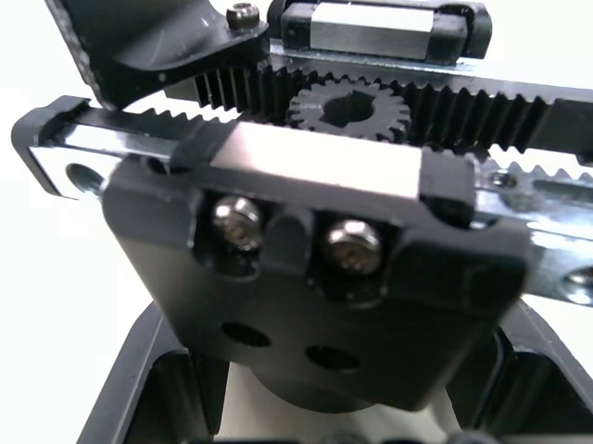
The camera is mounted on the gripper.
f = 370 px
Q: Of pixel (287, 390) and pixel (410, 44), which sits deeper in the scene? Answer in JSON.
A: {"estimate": "pixel (287, 390)"}
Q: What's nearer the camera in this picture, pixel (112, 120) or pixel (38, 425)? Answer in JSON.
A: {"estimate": "pixel (112, 120)"}
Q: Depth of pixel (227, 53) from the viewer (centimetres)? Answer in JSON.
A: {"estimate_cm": 6.5}
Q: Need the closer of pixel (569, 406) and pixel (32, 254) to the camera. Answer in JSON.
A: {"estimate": "pixel (569, 406)"}
